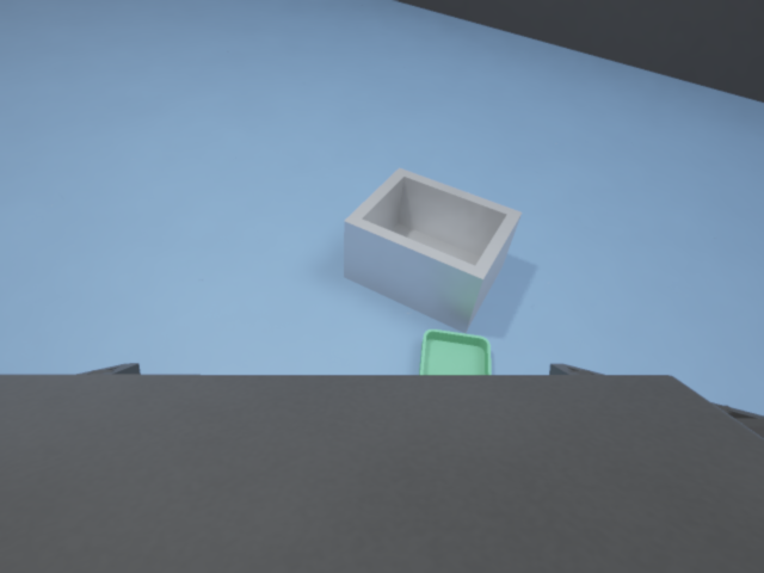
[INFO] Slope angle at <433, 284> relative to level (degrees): 90
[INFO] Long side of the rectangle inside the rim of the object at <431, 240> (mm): 73
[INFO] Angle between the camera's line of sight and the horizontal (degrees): 47
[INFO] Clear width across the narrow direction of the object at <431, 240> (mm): 55
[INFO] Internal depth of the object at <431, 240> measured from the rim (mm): 40
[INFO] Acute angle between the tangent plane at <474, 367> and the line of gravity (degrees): 90
